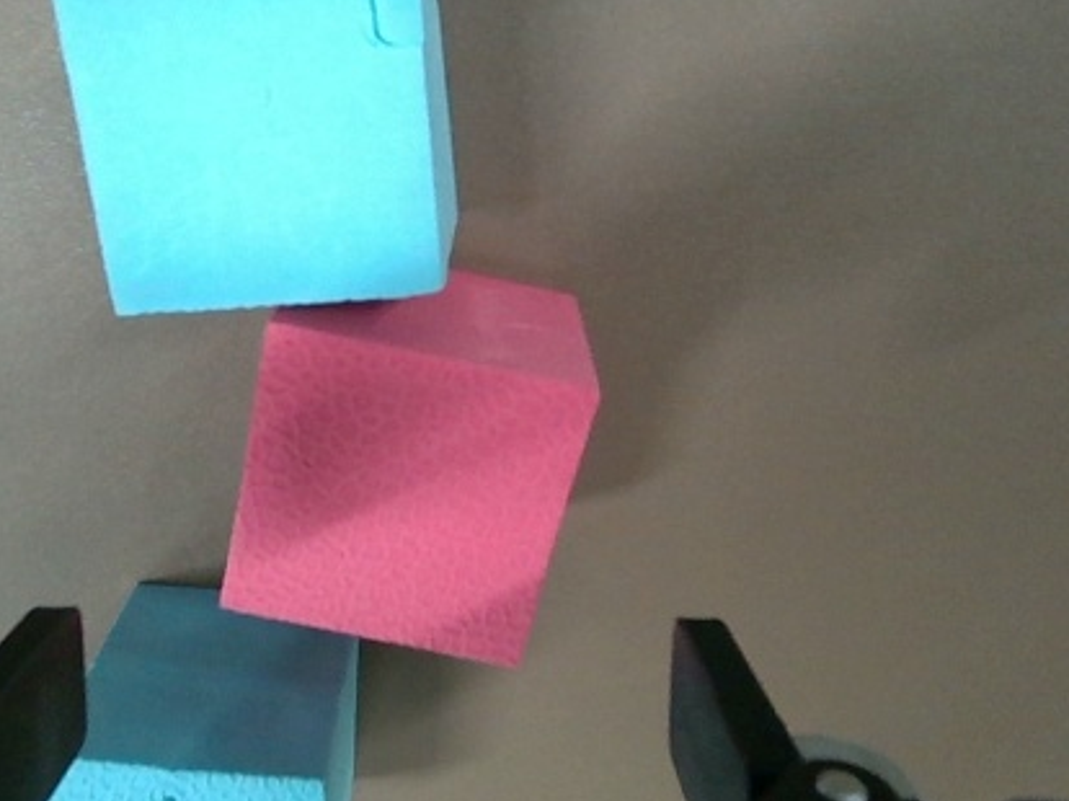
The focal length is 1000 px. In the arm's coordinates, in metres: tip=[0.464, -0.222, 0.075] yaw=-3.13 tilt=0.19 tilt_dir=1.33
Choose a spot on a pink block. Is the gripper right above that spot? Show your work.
Pink block: at (419, 427)
Where the gripper would land: (393, 586)
Gap right in the picture ≈ 0.006 m
Gap up in the picture ≈ 0.033 m
Picture right, in the arm's axes = (cos(yaw), sin(yaw)) = (cos(-3.13), sin(-3.13)) = (-1.000, -0.012)
Picture up, in the arm's axes = (-sin(yaw), cos(yaw)) = (0.012, -1.000)
Move = gap right * picture right + gap up * picture up = 0.006 * (-1.000, -0.012) + 0.033 * (0.012, -1.000) = (-0.006, -0.033) m
Target = tip + move = (0.464, -0.222) + (-0.006, -0.033) = (0.458, -0.255) m
Length of the move = sqrt((-0.006)^2 + (-0.033)^2) = 0.034 m
Lined up (within 0.02 m)? 0.034 >= 0.02, so no
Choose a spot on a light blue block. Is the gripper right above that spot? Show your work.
Light blue block: at (259, 73)
Where the gripper would land: (393, 586)
Gap right in the picture ≈ -0.018 m
Gap up in the picture ≈ 0.095 m
Picture right, in the arm's axes = (cos(yaw), sin(yaw)) = (cos(-3.13), sin(-3.13)) = (-1.000, -0.012)
Picture up, in the arm's axes = (-sin(yaw), cos(yaw)) = (0.012, -1.000)
Move = gap right * picture right + gap up * picture up = -0.018 * (-1.000, -0.012) + 0.095 * (0.012, -1.000) = (0.019, -0.095) m
Target = tip + move = (0.464, -0.222) + (0.019, -0.095) = (0.483, -0.317) m
Length of the move = sqrt(0.019^2 + (-0.095)^2) = 0.097 m
Lined up (within 0.02 m)? 0.097 >= 0.02, so no
